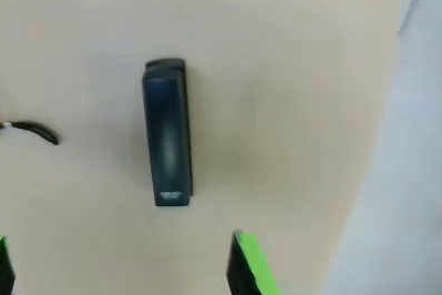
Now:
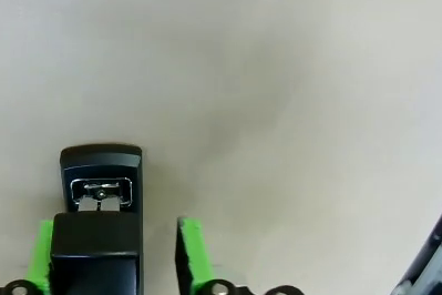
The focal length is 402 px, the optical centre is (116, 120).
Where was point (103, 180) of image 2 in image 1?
[166, 71]
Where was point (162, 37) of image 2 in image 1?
[189, 5]
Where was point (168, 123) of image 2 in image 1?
[196, 46]
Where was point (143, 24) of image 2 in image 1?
[180, 0]
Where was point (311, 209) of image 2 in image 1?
[280, 94]
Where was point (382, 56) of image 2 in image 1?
[302, 6]
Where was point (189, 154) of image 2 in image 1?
[208, 61]
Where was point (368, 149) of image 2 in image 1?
[306, 57]
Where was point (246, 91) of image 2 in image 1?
[231, 28]
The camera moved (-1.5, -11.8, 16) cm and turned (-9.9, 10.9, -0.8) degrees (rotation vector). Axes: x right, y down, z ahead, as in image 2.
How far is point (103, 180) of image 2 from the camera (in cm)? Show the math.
In image 1: (166, 71)
Lens distortion: small
With the camera's turn undone = (166, 71) rotated by (9.9, -10.9, 0.8) degrees = (91, -1)
Shift in y = -1 - 180 = -181 px
Pixels from centre = -1 - 120 = -121 px
Depth = (focal length * move down - pixels from centre * move ahead) / shift = (402 * (-11.8) - (-121) * 16) / (-181) = (-4743.6 - (-1936)) / (-181) = -2807.6 / (-181) = 15.5 cm
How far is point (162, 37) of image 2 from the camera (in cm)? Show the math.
In image 1: (189, 5)
Lens distortion: small
With the camera's turn undone = (189, 5) rotated by (9.9, -10.9, 0.8) degrees = (116, -72)
Shift in y = -72 - 37 = -109 px
Pixels from centre = -72 - 120 = -192 px
Depth = (focal length * move down - pixels from centre * move ahead) / shift = (402 * (-11.8) - (-192) * 16) / (-109) = (-4743.6 - (-3072)) / (-109) = -1671.6 / (-109) = 15.3 cm
